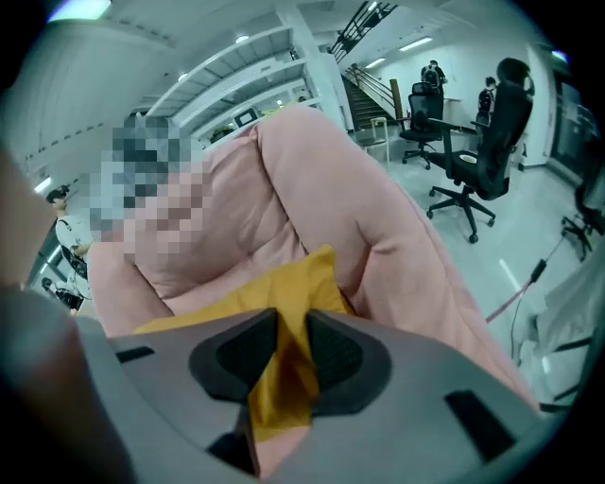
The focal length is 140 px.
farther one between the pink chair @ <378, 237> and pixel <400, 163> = pixel <400, 163>
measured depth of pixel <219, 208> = 0.233 meters
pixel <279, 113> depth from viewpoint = 0.219 meters
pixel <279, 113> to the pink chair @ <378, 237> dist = 0.281 meters
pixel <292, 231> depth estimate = 0.284 meters
